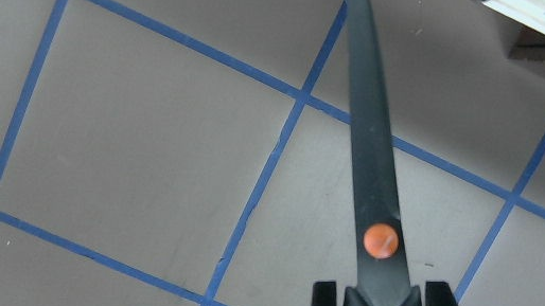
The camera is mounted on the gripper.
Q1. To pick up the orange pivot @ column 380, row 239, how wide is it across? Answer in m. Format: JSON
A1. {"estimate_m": 0.010}

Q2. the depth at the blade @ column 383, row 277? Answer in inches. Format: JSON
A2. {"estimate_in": 5.6}

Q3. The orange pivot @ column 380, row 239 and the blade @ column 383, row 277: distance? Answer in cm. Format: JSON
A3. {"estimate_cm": 1.1}

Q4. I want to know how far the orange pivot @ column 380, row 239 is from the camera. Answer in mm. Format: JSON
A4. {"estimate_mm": 145}

